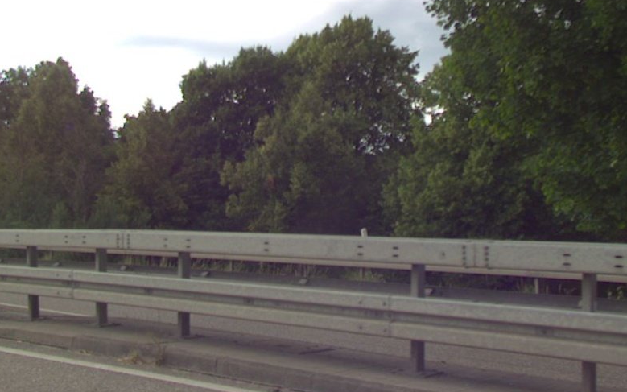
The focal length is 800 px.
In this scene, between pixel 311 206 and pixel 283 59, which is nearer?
pixel 311 206

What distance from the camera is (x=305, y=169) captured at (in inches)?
1389

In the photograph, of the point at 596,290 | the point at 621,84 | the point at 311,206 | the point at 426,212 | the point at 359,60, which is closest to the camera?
the point at 596,290

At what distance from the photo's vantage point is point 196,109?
44831 millimetres

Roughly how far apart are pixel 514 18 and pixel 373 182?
25991 mm

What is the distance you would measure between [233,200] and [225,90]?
10.9m

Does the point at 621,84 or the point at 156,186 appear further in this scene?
the point at 156,186

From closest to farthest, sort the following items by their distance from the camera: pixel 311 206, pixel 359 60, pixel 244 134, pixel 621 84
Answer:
1. pixel 621 84
2. pixel 311 206
3. pixel 359 60
4. pixel 244 134

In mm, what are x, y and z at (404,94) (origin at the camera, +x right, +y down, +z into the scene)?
(4620, -5100, 41852)

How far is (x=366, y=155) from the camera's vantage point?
148ft

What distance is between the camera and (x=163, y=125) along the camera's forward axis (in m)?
48.2

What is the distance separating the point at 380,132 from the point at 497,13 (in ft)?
82.9

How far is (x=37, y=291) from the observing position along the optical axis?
8.92m

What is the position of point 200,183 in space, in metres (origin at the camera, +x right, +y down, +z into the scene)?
(-6.31, -0.67, 44.46)

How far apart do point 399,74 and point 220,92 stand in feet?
32.9

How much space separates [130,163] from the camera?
4078 cm

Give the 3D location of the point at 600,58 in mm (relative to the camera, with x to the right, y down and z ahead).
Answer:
(5087, -2386, 14777)

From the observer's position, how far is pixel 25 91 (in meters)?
59.7

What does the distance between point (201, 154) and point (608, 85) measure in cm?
3233

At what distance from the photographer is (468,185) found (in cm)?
2902

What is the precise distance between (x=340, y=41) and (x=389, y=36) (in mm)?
2586

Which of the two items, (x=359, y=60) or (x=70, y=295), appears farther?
(x=359, y=60)

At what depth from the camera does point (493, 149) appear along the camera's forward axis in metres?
29.1
